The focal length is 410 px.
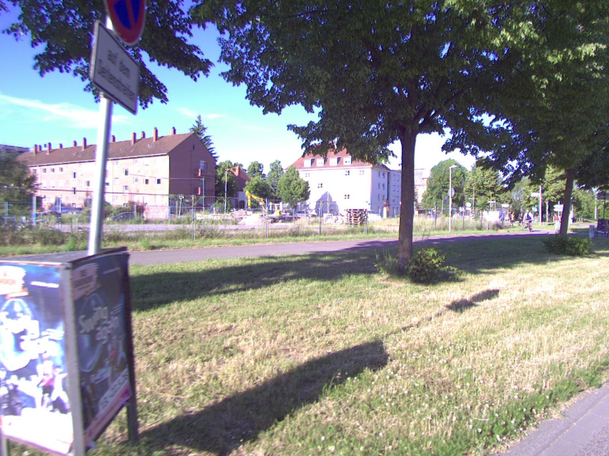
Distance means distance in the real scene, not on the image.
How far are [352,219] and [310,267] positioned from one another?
50.9ft

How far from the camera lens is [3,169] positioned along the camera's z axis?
52.4 m

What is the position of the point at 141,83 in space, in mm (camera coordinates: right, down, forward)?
(-994, -849, 2564)

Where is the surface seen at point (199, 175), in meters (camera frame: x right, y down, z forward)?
(-16.53, -7.97, 66.47)

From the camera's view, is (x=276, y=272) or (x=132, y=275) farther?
(x=276, y=272)

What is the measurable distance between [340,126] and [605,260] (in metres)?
10.7

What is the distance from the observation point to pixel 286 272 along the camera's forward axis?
32.2 feet

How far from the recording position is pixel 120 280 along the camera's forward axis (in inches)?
333

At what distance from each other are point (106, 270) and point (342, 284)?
5.31 m

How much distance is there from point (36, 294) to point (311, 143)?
5340 millimetres

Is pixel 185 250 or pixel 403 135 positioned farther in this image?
pixel 185 250

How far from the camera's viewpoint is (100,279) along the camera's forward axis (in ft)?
27.9

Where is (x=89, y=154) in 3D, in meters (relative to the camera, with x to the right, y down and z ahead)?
(-37.24, -12.43, 73.89)

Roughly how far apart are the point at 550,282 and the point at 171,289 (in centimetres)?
759

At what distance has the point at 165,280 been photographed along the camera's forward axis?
8678 millimetres

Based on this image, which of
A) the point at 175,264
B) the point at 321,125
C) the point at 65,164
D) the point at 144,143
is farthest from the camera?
the point at 65,164

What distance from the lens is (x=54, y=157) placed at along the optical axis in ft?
262

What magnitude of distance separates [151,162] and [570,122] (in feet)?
198

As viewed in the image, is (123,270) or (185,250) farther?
(185,250)

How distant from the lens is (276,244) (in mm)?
16958

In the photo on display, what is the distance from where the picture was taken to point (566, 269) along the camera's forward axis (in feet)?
33.9

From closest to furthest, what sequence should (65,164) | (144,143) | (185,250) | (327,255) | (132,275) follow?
1. (132,275)
2. (327,255)
3. (185,250)
4. (144,143)
5. (65,164)

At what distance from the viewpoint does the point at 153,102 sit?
268 cm
